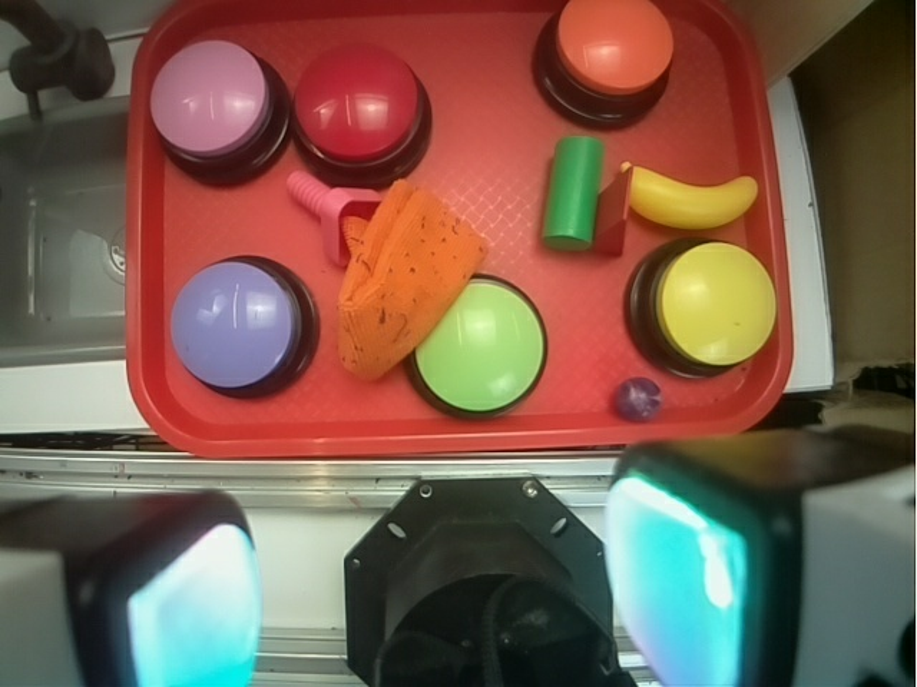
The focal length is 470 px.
**Hit the yellow banana sideways toward the nearest side edge of the frame. Which way is that, left or right?
(A) left
(B) right**
(B) right

**If you cropped inward from the right edge of this photo, which would be cut off first, the red button near 360,105 or the yellow banana?
(A) the red button
(B) the yellow banana**
(B) the yellow banana

**Which way, right or left in the camera view, would the red button near 360,105 need to slide to close the horizontal gap with the small dark-red block near 616,213?
(A) right
(B) left**
(A) right

